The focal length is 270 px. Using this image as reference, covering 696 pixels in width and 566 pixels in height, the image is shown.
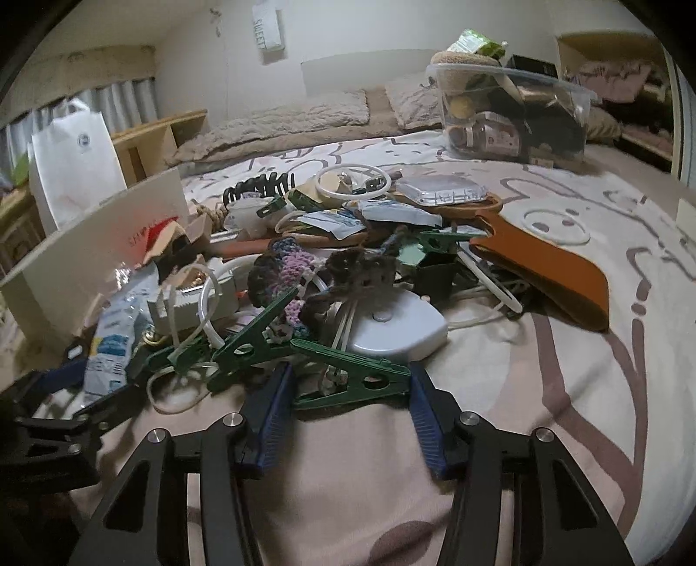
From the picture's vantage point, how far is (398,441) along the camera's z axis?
3.61 inches

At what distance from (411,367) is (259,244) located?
168 mm

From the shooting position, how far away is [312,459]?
9.1cm

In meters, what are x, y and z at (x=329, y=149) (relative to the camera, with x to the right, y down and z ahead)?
(-0.060, -0.416, 0.661)

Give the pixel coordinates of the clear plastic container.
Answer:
[513,117]

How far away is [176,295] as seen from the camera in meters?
0.14

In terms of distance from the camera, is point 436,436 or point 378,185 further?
point 378,185

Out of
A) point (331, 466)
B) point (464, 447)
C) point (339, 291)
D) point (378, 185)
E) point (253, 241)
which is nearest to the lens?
point (464, 447)

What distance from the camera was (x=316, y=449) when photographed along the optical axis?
0.09 metres

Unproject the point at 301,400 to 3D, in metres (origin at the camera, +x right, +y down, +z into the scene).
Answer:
(-0.021, 0.044, 0.110)

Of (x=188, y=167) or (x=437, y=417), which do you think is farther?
(x=188, y=167)

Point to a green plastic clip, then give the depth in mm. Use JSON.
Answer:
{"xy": [352, 380], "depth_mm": 110}

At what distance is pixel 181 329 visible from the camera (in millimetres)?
137

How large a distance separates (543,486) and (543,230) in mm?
240

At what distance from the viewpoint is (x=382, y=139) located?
25.74 inches

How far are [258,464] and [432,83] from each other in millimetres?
657

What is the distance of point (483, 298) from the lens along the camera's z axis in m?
0.15

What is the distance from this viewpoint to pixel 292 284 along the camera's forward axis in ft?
0.49
